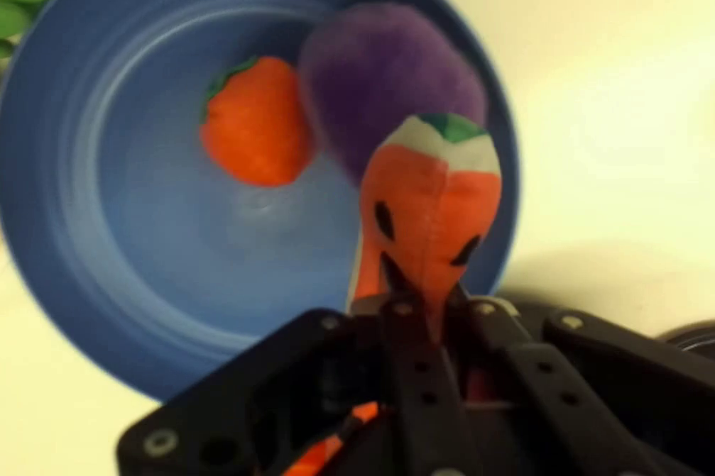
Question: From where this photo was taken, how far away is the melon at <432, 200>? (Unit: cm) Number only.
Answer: 13.1

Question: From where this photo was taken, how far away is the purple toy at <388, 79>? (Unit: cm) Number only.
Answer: 17.9

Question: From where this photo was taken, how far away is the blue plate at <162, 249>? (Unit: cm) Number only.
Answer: 29.5

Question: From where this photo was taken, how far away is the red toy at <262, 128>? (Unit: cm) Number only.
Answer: 21.2

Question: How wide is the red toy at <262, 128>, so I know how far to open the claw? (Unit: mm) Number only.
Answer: 48

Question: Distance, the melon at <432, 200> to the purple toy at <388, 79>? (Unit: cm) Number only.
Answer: 6.5

